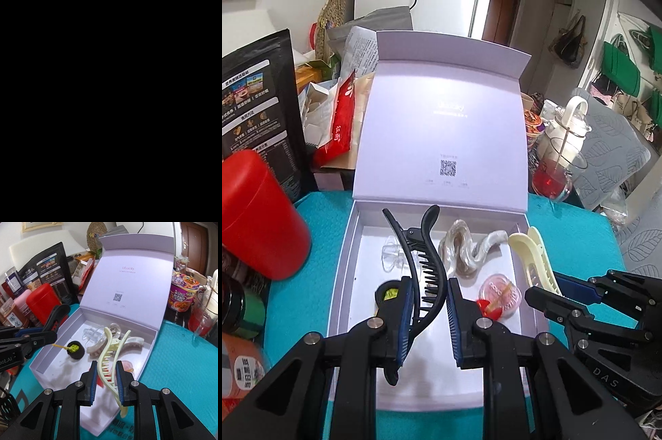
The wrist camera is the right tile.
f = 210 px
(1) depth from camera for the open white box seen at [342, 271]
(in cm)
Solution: Approximately 19.1 centimeters.
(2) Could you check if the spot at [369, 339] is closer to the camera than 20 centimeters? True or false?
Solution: True.
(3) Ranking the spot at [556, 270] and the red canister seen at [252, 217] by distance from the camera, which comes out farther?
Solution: The spot at [556, 270].
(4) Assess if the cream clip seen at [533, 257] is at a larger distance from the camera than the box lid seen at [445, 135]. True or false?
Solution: False.
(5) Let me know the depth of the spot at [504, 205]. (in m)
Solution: Approximately 0.254 meters.
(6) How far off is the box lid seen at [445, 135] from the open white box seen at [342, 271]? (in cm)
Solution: Approximately 19.8 centimeters.
